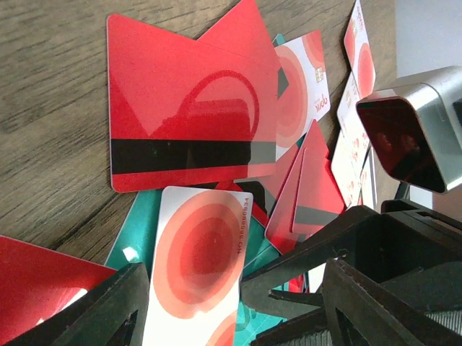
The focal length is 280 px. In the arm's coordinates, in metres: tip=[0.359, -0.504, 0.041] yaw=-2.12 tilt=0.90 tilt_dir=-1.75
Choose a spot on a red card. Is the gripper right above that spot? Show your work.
Red card: pixel (177, 120)
Going straight down, the gripper lands at: (185, 257)
Error right in the image ≈ -0.002 m
Error up in the image ≈ 0.053 m
Image right, in the arm's axes = (cos(yaw), sin(yaw)) = (cos(-2.12), sin(-2.12)) = (-0.522, -0.853)
Image up, in the arm's axes = (-sin(yaw), cos(yaw)) = (0.853, -0.522)
Move = error right × image right + error up × image up = -0.002 × (-0.522, -0.853) + 0.053 × (0.853, -0.522) = (0.046, -0.026) m
Target = tip + move = (0.359, -0.504) + (0.046, -0.026) = (0.405, -0.530) m
Distance to move = √(0.046² + (-0.026)²) = 0.053 m
Lined up (within 0.02 m)? 0.053 ≥ 0.02, so no
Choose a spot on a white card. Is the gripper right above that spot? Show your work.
White card: pixel (203, 227)
Going straight down, the gripper lands at: (185, 257)
Error right in the image ≈ 0.010 m
Error up in the image ≈ 0.009 m
Image right, in the arm's axes = (cos(yaw), sin(yaw)) = (cos(-2.12), sin(-2.12)) = (-0.522, -0.853)
Image up, in the arm's axes = (-sin(yaw), cos(yaw)) = (0.853, -0.522)
Move = error right × image right + error up × image up = 0.010 × (-0.522, -0.853) + 0.009 × (0.853, -0.522) = (0.002, -0.013) m
Target = tip + move = (0.359, -0.504) + (0.002, -0.013) = (0.361, -0.517) m
Distance to move = √(0.002² + (-0.013)²) = 0.013 m
Lined up (within 0.02 m)? 0.013 < 0.02, so yes
